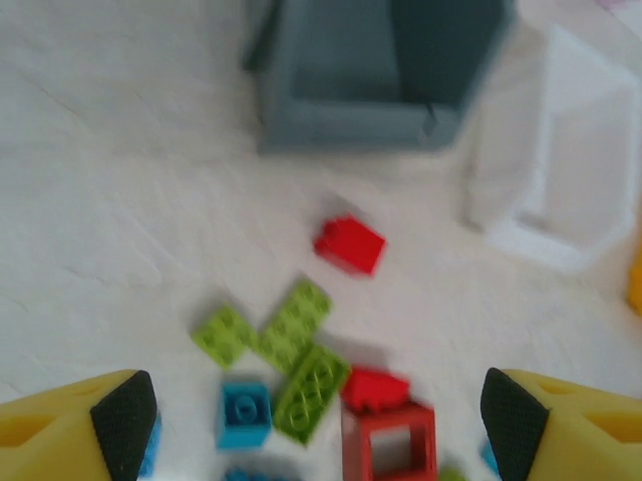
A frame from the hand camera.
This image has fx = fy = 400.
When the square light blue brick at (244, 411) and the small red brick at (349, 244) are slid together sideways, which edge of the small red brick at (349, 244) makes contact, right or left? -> left
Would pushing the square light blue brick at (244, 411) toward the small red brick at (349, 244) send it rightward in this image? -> yes
